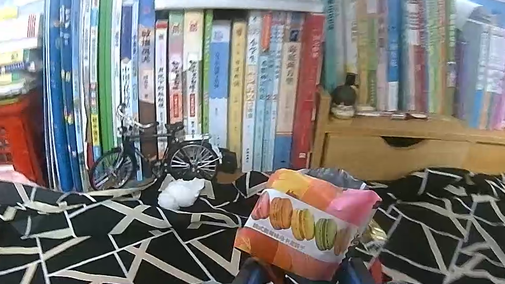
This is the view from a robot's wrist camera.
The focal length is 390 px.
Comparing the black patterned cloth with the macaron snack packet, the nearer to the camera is the macaron snack packet.
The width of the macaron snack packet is 4cm.
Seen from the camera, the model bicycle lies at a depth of 48cm.
